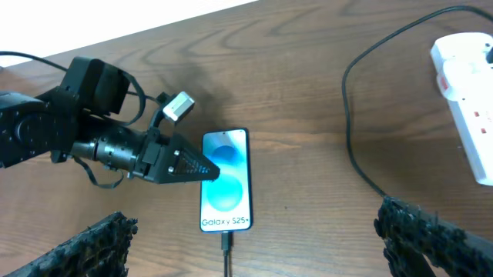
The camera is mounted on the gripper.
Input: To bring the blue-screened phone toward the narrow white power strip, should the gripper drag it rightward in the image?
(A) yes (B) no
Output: (A)
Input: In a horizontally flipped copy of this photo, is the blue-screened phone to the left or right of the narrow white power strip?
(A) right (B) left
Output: (A)
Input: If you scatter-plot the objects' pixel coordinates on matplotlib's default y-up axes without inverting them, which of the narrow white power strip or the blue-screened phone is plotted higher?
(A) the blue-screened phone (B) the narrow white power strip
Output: (A)
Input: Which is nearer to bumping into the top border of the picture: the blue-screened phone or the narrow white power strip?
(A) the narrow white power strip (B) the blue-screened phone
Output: (A)
